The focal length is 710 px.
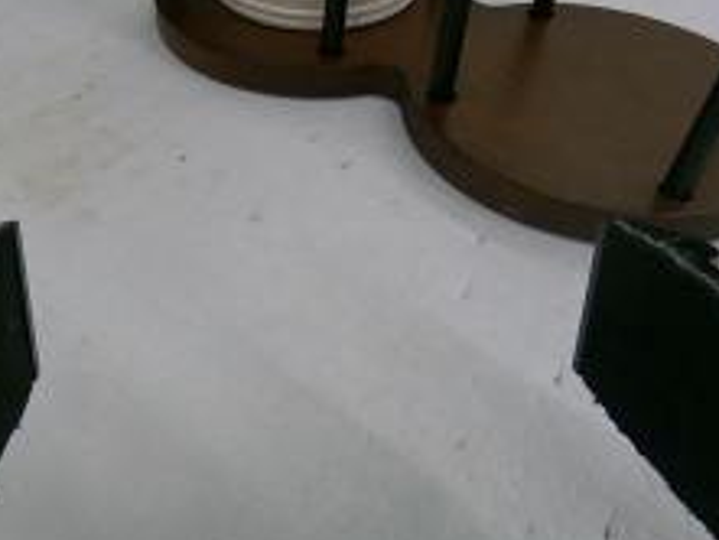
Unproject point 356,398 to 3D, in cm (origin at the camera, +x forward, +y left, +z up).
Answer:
(14.3, 0.1, -2.6)

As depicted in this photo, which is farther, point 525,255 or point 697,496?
point 525,255

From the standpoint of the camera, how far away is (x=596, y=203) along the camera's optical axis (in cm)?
17.7

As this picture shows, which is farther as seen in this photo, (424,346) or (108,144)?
(108,144)

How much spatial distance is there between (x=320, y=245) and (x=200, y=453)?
6.3 cm

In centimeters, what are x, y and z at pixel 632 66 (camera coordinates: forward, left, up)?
(22.4, -7.9, 5.9)

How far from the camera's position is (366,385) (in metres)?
0.145

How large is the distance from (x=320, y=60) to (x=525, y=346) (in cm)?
10.7

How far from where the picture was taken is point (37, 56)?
0.223 metres

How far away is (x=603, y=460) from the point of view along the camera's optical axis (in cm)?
14.0

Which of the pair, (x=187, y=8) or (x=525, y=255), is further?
(x=187, y=8)

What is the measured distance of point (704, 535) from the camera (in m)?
0.131

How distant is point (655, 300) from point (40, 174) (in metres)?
0.153

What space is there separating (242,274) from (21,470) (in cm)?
6.5

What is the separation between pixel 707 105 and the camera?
0.165m

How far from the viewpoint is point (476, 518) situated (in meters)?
0.128

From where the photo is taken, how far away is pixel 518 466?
0.448 feet

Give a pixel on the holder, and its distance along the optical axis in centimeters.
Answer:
(567, 118), 20.0 centimeters
